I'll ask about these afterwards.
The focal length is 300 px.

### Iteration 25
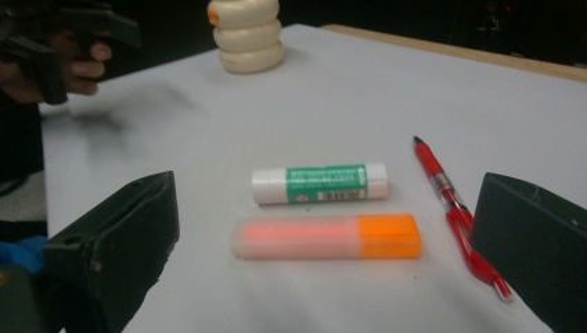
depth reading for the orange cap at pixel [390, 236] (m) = 0.17

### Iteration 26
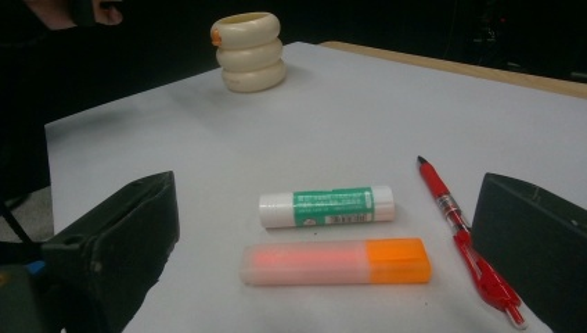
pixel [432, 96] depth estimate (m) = 0.38
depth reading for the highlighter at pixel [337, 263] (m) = 0.18
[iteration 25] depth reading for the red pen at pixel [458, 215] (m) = 0.19
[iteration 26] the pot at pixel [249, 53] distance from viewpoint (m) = 0.43
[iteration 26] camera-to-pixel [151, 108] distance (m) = 0.46
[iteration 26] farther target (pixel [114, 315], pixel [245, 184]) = pixel [245, 184]
